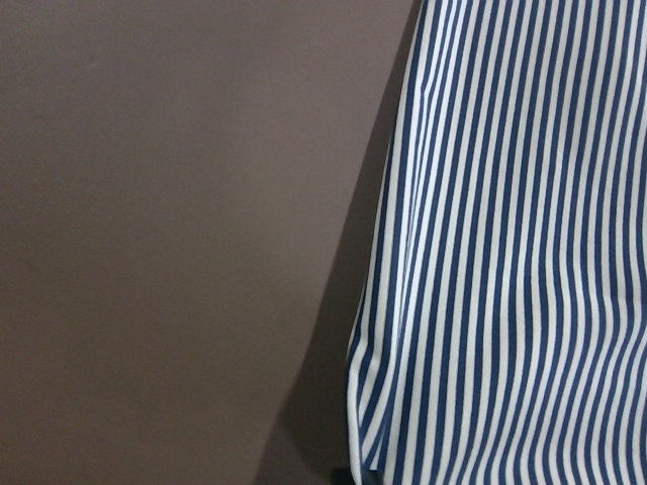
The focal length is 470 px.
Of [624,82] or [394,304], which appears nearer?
[394,304]

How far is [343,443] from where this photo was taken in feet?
0.64

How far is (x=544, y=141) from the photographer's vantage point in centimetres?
21.5

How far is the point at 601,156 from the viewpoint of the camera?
0.702 feet

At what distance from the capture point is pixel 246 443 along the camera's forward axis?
0.19 metres

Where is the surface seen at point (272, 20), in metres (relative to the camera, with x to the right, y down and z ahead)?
(-0.024, -0.104, 0.217)

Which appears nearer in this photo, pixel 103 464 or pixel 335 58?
pixel 103 464

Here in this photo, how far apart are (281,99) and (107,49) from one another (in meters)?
0.08

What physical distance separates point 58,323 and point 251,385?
3.33 inches

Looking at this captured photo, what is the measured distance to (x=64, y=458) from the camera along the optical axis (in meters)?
0.19

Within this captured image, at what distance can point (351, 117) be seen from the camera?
0.21 m

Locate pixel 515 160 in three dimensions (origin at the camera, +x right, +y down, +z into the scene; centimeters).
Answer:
(8.6, -3.9, 21.3)

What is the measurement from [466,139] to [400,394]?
0.379 ft

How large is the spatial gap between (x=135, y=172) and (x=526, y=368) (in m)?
0.19

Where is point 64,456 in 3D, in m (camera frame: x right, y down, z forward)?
(-0.105, 0.085, 0.190)

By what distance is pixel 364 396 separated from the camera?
19.0 centimetres

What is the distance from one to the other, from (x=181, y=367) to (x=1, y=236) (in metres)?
0.10

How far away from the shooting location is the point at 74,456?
0.19m

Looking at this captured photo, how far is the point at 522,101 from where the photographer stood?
216 millimetres

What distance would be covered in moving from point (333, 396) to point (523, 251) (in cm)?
10.4

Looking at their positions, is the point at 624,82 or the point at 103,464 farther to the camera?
the point at 624,82
